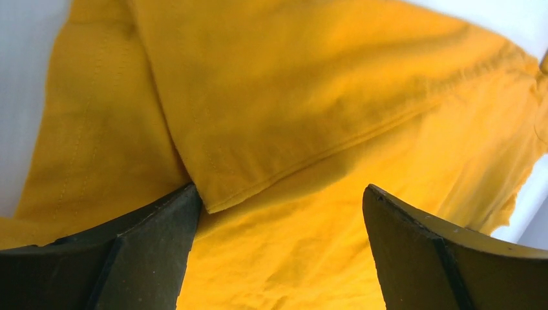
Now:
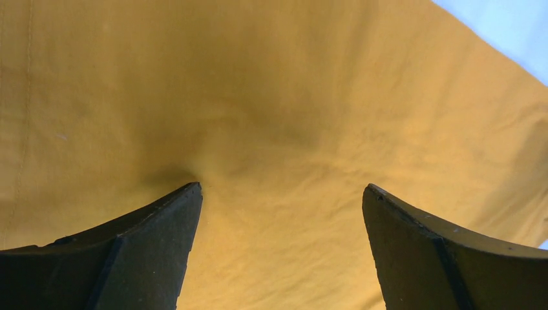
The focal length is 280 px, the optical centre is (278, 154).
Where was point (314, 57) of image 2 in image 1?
out of view
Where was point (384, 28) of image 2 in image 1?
out of view
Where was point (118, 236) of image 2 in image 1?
on the gripper
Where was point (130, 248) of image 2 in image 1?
on the gripper
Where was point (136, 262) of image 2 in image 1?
on the gripper
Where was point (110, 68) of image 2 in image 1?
out of view
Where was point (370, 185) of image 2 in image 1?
on the gripper
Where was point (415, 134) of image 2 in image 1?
[461, 37]
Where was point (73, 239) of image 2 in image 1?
on the gripper
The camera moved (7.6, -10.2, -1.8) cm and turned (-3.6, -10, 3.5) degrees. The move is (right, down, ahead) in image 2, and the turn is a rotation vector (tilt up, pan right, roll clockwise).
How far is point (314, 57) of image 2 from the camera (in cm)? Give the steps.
In image 1: out of view, so can't triangulate
Estimated depth: about 14.8 cm
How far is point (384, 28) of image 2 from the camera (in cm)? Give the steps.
In image 1: out of view, so can't triangulate
Estimated depth: about 15.8 cm
